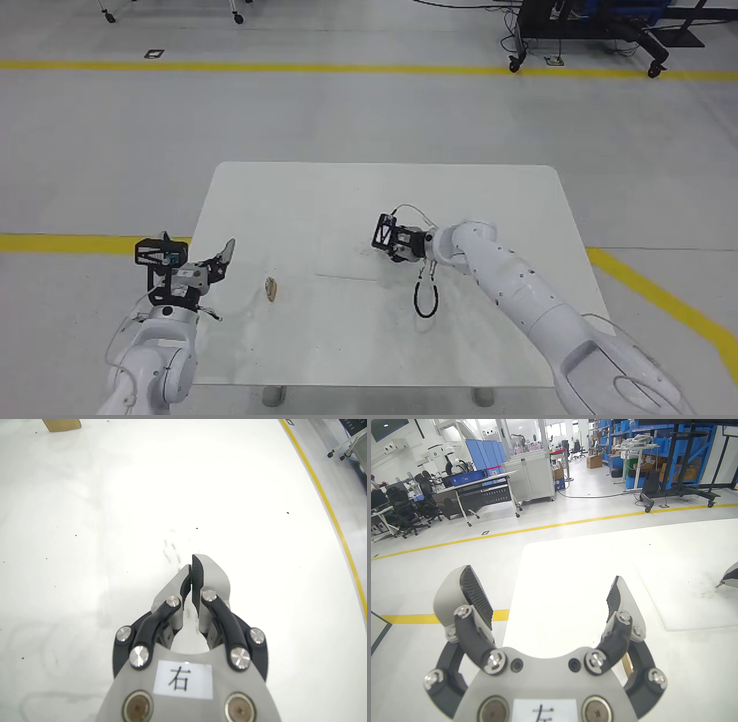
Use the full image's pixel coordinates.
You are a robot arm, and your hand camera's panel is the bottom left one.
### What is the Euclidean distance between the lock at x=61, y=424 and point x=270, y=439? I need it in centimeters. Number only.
34.1

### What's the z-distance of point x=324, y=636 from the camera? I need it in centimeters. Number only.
17.5

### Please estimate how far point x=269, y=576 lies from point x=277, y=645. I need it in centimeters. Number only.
8.5

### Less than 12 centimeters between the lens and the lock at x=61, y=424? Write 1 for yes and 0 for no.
0

